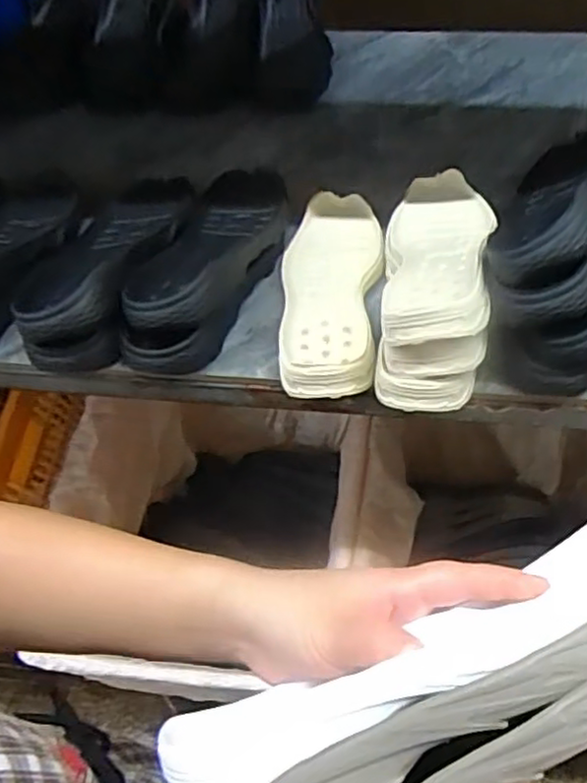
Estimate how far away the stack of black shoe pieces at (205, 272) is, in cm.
69.0
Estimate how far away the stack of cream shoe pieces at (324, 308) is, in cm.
67.6
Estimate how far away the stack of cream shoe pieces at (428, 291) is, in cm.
63.1
